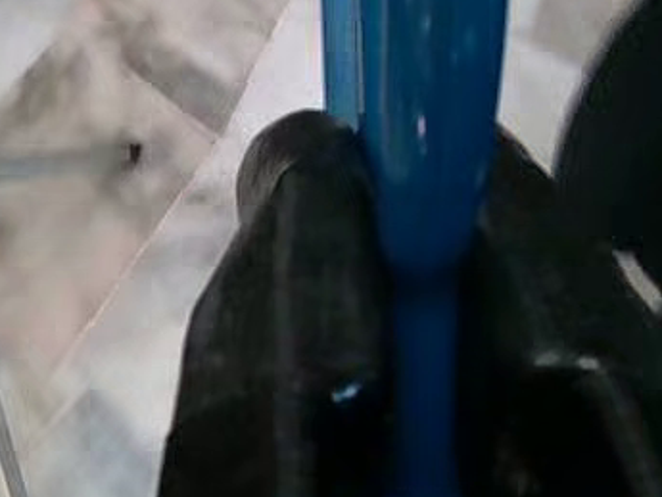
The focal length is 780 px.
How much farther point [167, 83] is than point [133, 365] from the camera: 15.1 cm.
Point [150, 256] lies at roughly 83.1 cm from the camera.
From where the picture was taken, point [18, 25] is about 100.1 cm away.
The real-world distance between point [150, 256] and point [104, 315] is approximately 7.8 cm.
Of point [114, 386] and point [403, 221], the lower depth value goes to point [403, 221].
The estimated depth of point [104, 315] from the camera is 80.7 cm.
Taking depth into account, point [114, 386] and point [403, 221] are 75.5 cm apart.
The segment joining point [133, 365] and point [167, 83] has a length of 35.3 cm.
